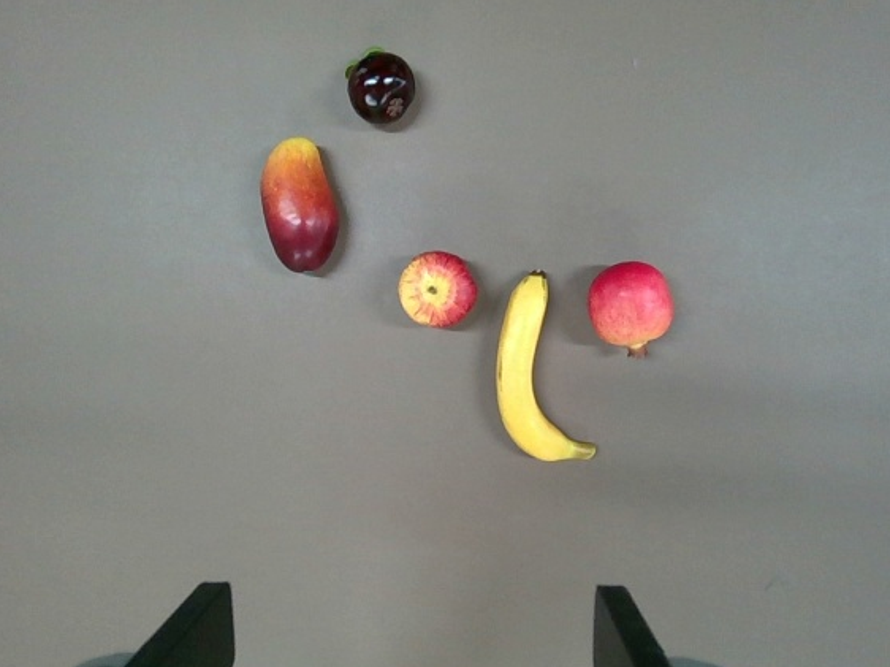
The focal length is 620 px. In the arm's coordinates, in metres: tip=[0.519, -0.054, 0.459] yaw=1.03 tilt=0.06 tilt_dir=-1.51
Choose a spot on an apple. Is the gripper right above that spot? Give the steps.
Apple: at (437, 290)
Where the gripper would land: (465, 390)
Gap right in the image ≈ -0.021 m
Gap up in the image ≈ 0.098 m
Image right, in the arm's axes = (cos(yaw), sin(yaw)) = (cos(1.03), sin(1.03)) = (0.515, 0.857)
Image up, in the arm's axes = (-sin(yaw), cos(yaw)) = (-0.857, 0.515)
Move = gap right × image right + gap up × image up = -0.021 × (0.515, 0.857) + 0.098 × (-0.857, 0.515) = (-0.095, 0.032) m
New position = tip + move = (0.519, -0.054) + (-0.095, 0.032) = (0.424, -0.022) m
Length of the move = √((-0.095)² + 0.032²) = 0.100 m
Lined up (within 0.02 m)? 0.100 ≥ 0.02, so no
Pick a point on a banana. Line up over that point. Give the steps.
Banana: at (536, 434)
Where the gripper would land: (465, 390)
Gap right in the image ≈ 0.069 m
Gap up in the image ≈ -0.039 m
Image right, in the arm's axes = (cos(yaw), sin(yaw)) = (cos(1.03), sin(1.03)) = (0.515, 0.857)
Image up, in the arm's axes = (-sin(yaw), cos(yaw)) = (-0.857, 0.515)
Move = gap right × image right + gap up × image up = 0.069 × (0.515, 0.857) + (-0.039) × (-0.857, 0.515) = (0.069, 0.039) m
New position = tip + move = (0.519, -0.054) + (0.069, 0.039) = (0.588, -0.015) m
Length of the move = √(0.069² + 0.039²) = 0.079 m
Lined up already (within 0.02 m)? 0.079 ≥ 0.02, so no
